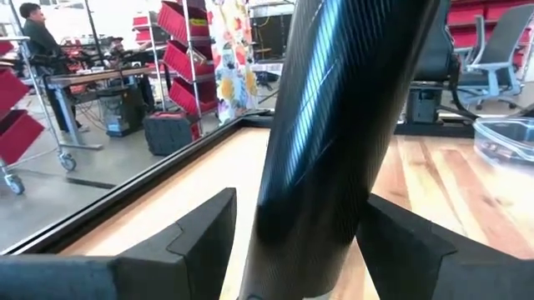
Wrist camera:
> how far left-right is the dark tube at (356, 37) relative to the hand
right: 1.2cm
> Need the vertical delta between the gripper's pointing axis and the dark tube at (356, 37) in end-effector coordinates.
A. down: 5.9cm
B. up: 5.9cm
B
